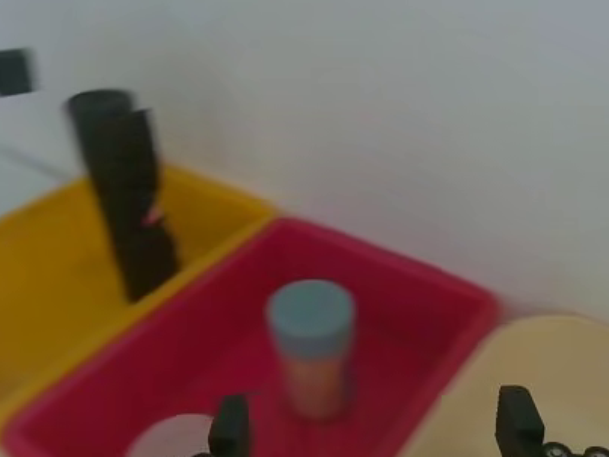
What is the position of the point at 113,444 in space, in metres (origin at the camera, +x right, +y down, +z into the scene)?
(-0.120, 0.136, 0.373)

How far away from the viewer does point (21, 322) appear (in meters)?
0.484

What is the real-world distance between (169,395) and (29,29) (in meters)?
0.325

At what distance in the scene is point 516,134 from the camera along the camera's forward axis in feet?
1.057

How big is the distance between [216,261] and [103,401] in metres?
0.119

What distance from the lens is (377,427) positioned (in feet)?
1.227

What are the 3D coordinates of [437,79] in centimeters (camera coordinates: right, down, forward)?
(7.5, -8.3, 33.3)

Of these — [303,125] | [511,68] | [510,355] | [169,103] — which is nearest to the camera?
[511,68]

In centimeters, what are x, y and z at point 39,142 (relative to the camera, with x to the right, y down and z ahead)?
(-25.8, -8.3, 60.6)

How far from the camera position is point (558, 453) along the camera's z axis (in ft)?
0.459

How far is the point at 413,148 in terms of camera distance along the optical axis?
0.364 m

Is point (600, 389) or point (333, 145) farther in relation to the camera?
point (333, 145)

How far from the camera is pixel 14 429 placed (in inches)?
12.58

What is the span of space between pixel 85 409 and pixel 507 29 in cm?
31.8

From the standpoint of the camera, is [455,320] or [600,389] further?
[455,320]

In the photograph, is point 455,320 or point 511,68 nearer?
point 511,68

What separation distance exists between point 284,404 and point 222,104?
8.47 inches

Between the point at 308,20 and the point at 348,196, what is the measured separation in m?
0.117

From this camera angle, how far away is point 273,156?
17.05 inches

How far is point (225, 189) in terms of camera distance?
47.6 cm

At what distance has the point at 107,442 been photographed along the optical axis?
0.369 m

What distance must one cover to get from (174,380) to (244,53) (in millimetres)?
223

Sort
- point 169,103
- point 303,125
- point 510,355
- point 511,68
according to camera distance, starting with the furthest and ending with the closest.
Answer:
1. point 169,103
2. point 303,125
3. point 510,355
4. point 511,68
